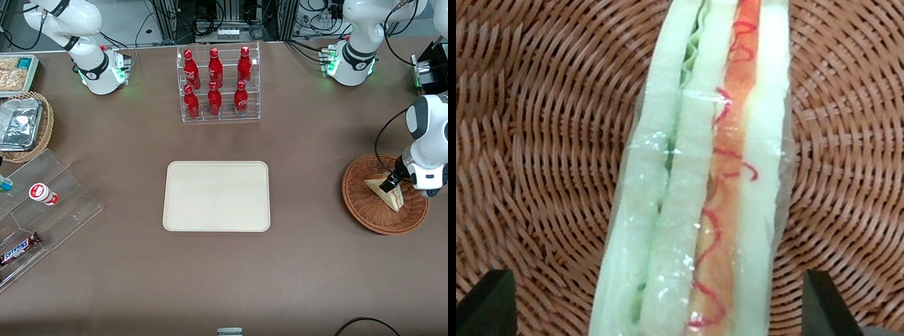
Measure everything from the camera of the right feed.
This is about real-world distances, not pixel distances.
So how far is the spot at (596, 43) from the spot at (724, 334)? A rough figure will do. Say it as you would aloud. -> Six inches.
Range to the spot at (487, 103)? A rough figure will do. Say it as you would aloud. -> Nine inches.
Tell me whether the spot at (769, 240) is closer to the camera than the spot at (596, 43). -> Yes.
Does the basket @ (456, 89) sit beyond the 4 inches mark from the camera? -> Yes.
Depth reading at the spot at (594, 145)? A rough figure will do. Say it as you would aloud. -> Nine inches.
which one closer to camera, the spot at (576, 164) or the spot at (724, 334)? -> The spot at (724, 334).
